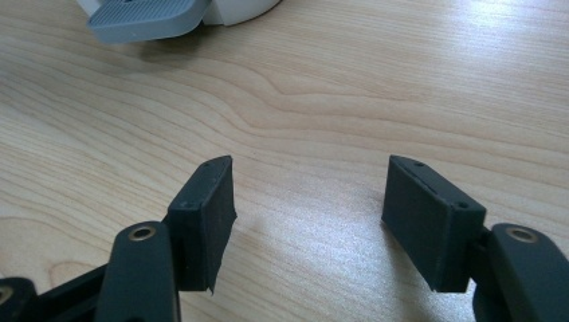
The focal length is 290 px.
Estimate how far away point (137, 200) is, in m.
0.132
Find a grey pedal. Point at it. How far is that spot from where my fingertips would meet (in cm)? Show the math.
Where the fingertips would meet: at (307, 177), depth ≈ 11.2 cm
Grey pedal: at (126, 20), depth ≈ 16.1 cm
Ahead = object depth − fingertip depth = 16.1 − 11.2 = 4.9 cm
Right of the fingertips ≈ -9.6 cm
Down from the fingertips ≈ -8.4 cm
Straight-line distance = √(ahead² + right² + down²) = √(4.9² + (-9.6)² + (-8.4)²) = 13.7 cm
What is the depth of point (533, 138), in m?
0.118
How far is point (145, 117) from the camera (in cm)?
16.1
